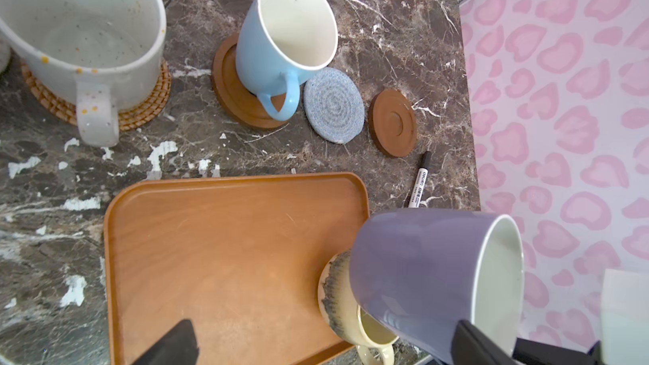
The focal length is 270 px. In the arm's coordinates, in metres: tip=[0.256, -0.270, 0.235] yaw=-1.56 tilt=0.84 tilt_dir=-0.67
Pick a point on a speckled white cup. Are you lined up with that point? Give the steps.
Speckled white cup: pixel (72, 25)
Spot straight below the gripper: (196, 263)
Error right in the picture: about -0.109 m
Error up in the picture: about 0.189 m
Picture right, in the arm's axes = (cos(yaw), sin(yaw)) = (cos(-1.56), sin(-1.56)) = (0.011, -1.000)
Picture up, in the arm's axes = (-sin(yaw), cos(yaw)) = (1.000, 0.011)
Move = error right * picture right + error up * picture up = -0.109 * (0.011, -1.000) + 0.189 * (1.000, 0.011) = (0.188, 0.111) m
New position = tip + move = (0.256, -0.270) + (0.188, 0.111) = (0.444, -0.159) m
Distance to move = sqrt(0.188^2 + 0.111^2) = 0.218 m
Lined up (within 0.02 m)? 0.218 >= 0.02, so no
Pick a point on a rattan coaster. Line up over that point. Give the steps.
Rattan coaster: pixel (143, 109)
Spot straight below the gripper: (196, 263)
Error right in the picture: about -0.055 m
Error up in the picture: about 0.141 m
Picture right, in the arm's axes = (cos(yaw), sin(yaw)) = (cos(-1.56), sin(-1.56)) = (0.011, -1.000)
Picture up, in the arm's axes = (-sin(yaw), cos(yaw)) = (1.000, 0.011)
Move = error right * picture right + error up * picture up = -0.055 * (0.011, -1.000) + 0.141 * (1.000, 0.011) = (0.140, 0.057) m
New position = tip + move = (0.256, -0.270) + (0.140, 0.057) = (0.396, -0.213) m
Distance to move = sqrt(0.140^2 + 0.057^2) = 0.151 m
Lined up before the move (within 0.02 m)? 0.151 >= 0.02, so no
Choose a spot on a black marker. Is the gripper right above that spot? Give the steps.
Black marker: pixel (419, 182)
Spot straight below the gripper: (196, 263)
Error right in the picture: about 0.353 m
Error up in the picture: about 0.104 m
Picture right, in the arm's axes = (cos(yaw), sin(yaw)) = (cos(-1.56), sin(-1.56)) = (0.011, -1.000)
Picture up, in the arm's axes = (-sin(yaw), cos(yaw)) = (1.000, 0.011)
Move = error right * picture right + error up * picture up = 0.353 * (0.011, -1.000) + 0.104 * (1.000, 0.011) = (0.108, -0.352) m
New position = tip + move = (0.256, -0.270) + (0.108, -0.352) = (0.364, -0.622) m
Distance to move = sqrt(0.108^2 + (-0.352)^2) = 0.368 m
Lined up (within 0.02 m)? 0.368 >= 0.02, so no
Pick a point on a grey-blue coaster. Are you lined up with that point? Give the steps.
Grey-blue coaster: pixel (333, 107)
Spot straight below the gripper: (196, 263)
Error right in the picture: about 0.169 m
Error up in the picture: about 0.193 m
Picture right, in the arm's axes = (cos(yaw), sin(yaw)) = (cos(-1.56), sin(-1.56)) = (0.011, -1.000)
Picture up, in the arm's axes = (-sin(yaw), cos(yaw)) = (1.000, 0.011)
Move = error right * picture right + error up * picture up = 0.169 * (0.011, -1.000) + 0.193 * (1.000, 0.011) = (0.195, -0.167) m
New position = tip + move = (0.256, -0.270) + (0.195, -0.167) = (0.451, -0.437) m
Distance to move = sqrt(0.195^2 + (-0.167)^2) = 0.257 m
Lined up (within 0.02 m)? 0.257 >= 0.02, so no
